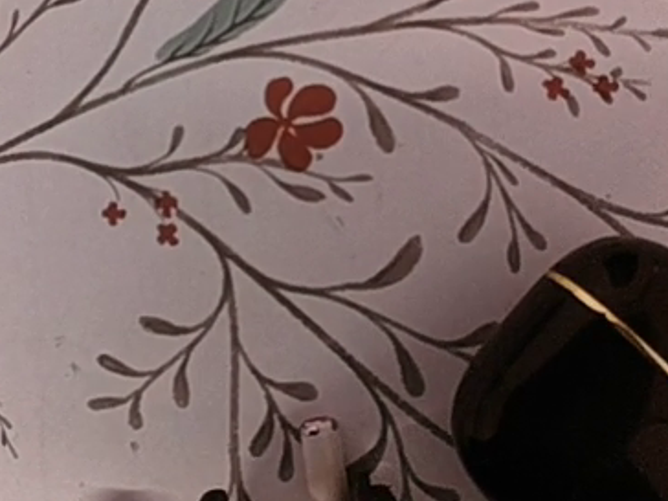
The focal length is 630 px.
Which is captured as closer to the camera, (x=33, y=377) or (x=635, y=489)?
(x=635, y=489)

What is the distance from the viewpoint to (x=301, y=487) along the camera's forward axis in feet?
0.331

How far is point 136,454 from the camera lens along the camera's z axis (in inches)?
4.10

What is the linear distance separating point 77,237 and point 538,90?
8.2cm

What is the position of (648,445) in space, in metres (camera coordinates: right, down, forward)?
(0.042, 0.026, 0.073)

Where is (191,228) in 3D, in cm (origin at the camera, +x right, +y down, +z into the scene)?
(-2.4, -0.4, 10.2)

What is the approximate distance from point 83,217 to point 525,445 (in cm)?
8.1

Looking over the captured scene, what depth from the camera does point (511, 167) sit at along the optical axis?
0.096 meters

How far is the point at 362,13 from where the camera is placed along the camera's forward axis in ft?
0.321

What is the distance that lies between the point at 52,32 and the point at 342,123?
5.8cm

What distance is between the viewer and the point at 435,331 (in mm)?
98

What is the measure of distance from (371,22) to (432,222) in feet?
0.112

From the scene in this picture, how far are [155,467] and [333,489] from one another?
0.032 m

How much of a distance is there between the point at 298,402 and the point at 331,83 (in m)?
0.052

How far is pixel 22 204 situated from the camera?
10.6 centimetres

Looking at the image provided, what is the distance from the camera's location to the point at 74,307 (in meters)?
0.105

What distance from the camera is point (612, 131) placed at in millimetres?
94

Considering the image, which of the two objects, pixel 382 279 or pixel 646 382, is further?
pixel 382 279

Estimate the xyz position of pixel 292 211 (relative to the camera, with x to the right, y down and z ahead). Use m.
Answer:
(-0.007, -0.006, 0.100)

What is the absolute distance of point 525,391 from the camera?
0.080 m

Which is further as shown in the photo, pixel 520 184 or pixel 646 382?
pixel 520 184
